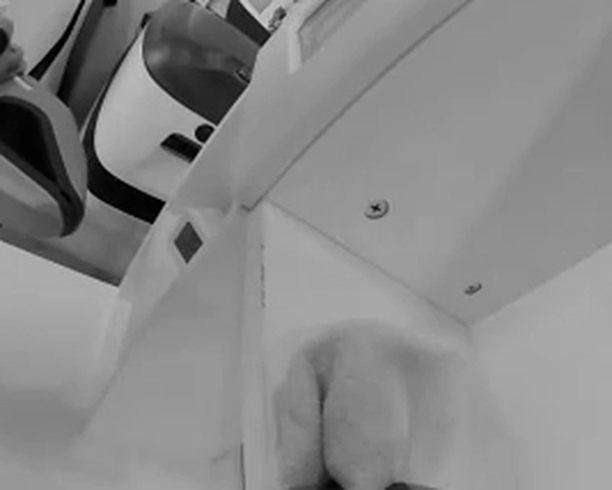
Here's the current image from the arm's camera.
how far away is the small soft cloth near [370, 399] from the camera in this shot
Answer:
Around 10.1 cm
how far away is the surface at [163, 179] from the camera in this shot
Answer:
Around 98.9 cm
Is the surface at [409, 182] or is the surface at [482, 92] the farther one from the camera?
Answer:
The surface at [409, 182]
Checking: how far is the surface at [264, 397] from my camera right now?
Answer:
Around 11.5 cm
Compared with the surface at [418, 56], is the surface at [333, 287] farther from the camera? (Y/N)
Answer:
Y
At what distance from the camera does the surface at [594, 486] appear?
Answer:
Around 15.7 cm
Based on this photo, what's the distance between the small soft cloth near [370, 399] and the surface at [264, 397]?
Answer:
Around 3.8 cm
